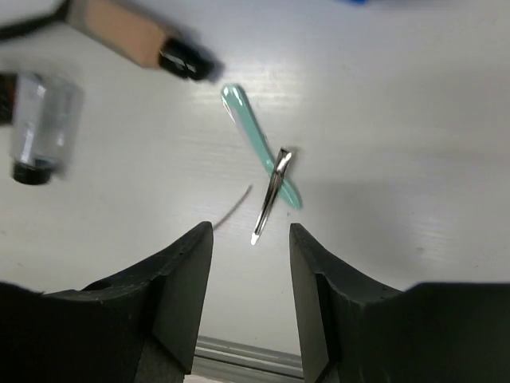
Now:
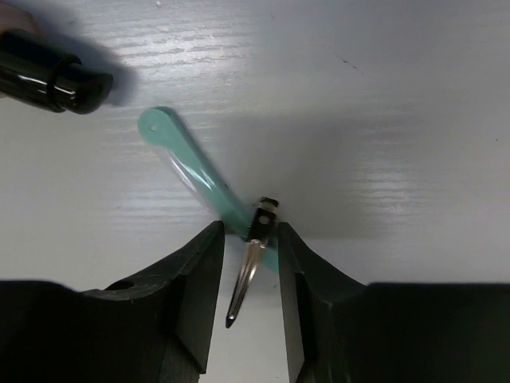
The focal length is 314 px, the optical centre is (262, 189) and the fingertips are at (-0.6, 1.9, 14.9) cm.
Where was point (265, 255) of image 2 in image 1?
[282, 190]
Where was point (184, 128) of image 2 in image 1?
[247, 100]
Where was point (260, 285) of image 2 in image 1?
[279, 212]
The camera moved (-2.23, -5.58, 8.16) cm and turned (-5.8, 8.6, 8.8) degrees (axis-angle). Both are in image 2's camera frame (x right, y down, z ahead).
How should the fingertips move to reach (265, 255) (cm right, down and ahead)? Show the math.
Match in image 1: (282, 190)
Lens distortion: small
Corrected for the turn = (282, 190) rotated by (5.8, -8.6, -8.8) degrees = (232, 159)
Shift in y = 159 - 255 = -96 px
Pixels from centre = 159 - 189 = -30 px
Depth = (focal length × move down - pixels from centre × move ahead) / shift = (314 × (-5.58) - (-30) × 8.16) / (-96) = (-1752.12 - (-244.8)) / (-96) = -1507.32 / (-96) = 15.7 cm
Right of the camera = (x - centre x) × depth / focal length = (265 - 262) × 15.7 / 314 = 0.1 cm
Down from the camera = (y - centre y) × depth / focal length = (255 - 189) × 15.7 / 314 = 3.3 cm
From the fingertips = (right, down, depth) - fingertips = (0.1, 3.3, 15.7) - (-0.6, 1.9, 14.9) = (0.7, 1.4, 0.8) cm
Would the fingertips close on that exact spot? maybe
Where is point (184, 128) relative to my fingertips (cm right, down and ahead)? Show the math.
Match in image 1: (247, 100)
Lens distortion: small
Corrected for the turn = (247, 100) rotated by (5.8, -8.6, -8.8) degrees = (181, 69)
Shift in y = 69 - 128 = -59 px
Pixels from centre = 69 - 189 = -120 px
Depth = (focal length × move down - pixels from centre × move ahead) / shift = (314 × (-5.58) - (-120) × 8.16) / (-59) = (-1752.12 - (-979.2)) / (-59) = -772.92 / (-59) = 13.1 cm
Right of the camera = (x - centre x) × depth / focal length = (184 - 262) × 13.1 / 314 = -3.3 cm
Down from the camera = (y - centre y) × depth / focal length = (128 - 189) × 13.1 / 314 = -2.5 cm
From the fingertips = (right, down, depth) - fingertips = (-3.3, -2.5, 13.1) - (-0.6, 1.9, 14.9) = (-2.7, -4.4, -1.8) cm
Would the fingertips close on that exact spot? no
